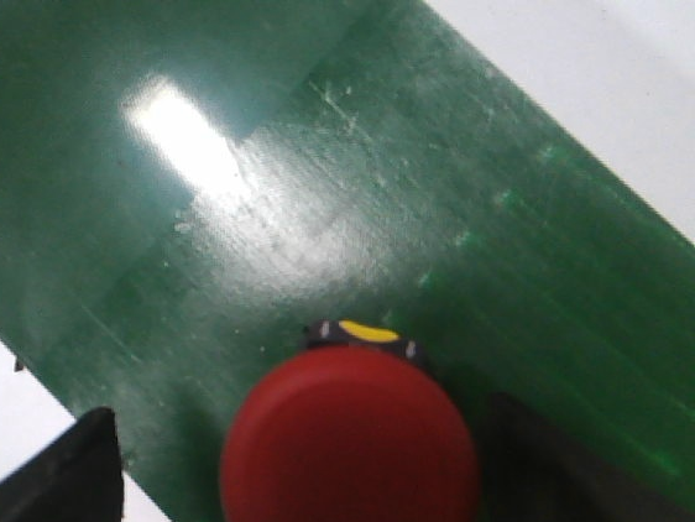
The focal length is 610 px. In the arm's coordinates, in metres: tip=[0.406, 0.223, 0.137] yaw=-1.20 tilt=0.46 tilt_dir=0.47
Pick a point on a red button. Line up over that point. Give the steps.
Red button: pixel (350, 466)
Spot straight below the gripper: (310, 449)
Gap right in the image ≈ 0.007 m
Gap up in the image ≈ -0.002 m
Image right, in the arm's axes = (cos(yaw), sin(yaw)) = (cos(-1.20), sin(-1.20)) = (0.362, -0.932)
Image up, in the arm's axes = (-sin(yaw), cos(yaw)) = (0.932, 0.362)
Move = gap right × image right + gap up × image up = 0.007 × (0.362, -0.932) + (-0.002) × (0.932, 0.362) = (0.001, -0.007) m
New position = tip + move = (0.406, 0.223) + (0.001, -0.007) = (0.407, 0.216) m
Distance to move = √(0.001² + (-0.007)²) = 0.007 m
Already lined up (within 0.02 m)? 0.007 < 0.02, so yes
